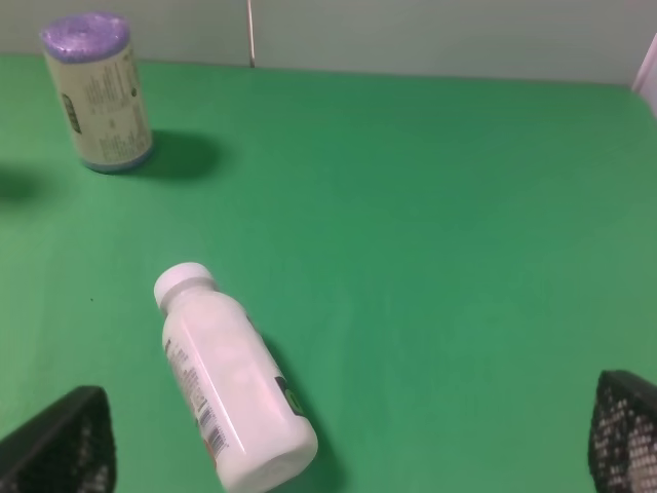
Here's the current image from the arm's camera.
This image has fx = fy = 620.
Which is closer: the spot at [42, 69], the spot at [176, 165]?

the spot at [176, 165]

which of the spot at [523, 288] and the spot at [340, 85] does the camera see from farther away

the spot at [340, 85]

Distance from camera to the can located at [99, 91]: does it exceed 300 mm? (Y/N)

Y

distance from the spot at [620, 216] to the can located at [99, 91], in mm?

approx. 409 mm

